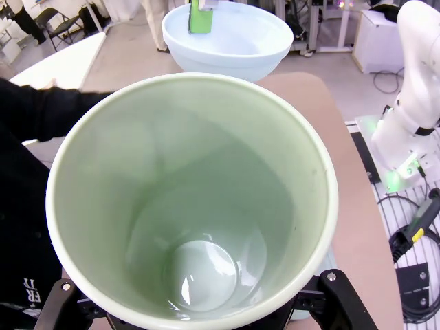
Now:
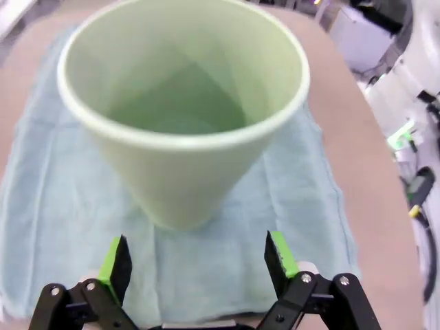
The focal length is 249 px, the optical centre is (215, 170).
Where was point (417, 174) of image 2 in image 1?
[428, 196]
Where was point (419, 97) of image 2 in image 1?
[416, 133]
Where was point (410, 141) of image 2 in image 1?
[419, 168]
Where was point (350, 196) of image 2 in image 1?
[334, 245]
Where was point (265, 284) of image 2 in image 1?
hidden
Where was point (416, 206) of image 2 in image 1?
[421, 229]
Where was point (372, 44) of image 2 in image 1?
[399, 43]
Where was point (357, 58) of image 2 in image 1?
[387, 61]
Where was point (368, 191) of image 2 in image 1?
[351, 239]
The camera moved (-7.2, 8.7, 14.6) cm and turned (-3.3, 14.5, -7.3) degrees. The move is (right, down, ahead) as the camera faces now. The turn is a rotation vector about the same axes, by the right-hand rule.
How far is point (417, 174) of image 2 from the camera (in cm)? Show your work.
Same point in image 1: (428, 196)
Lens distortion: too large to triangulate
Depth by eye ≈ 43.5 cm
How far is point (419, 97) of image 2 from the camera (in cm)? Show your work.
Same point in image 1: (416, 133)
Lens distortion: too large to triangulate
Depth by eye ≈ 35.8 cm
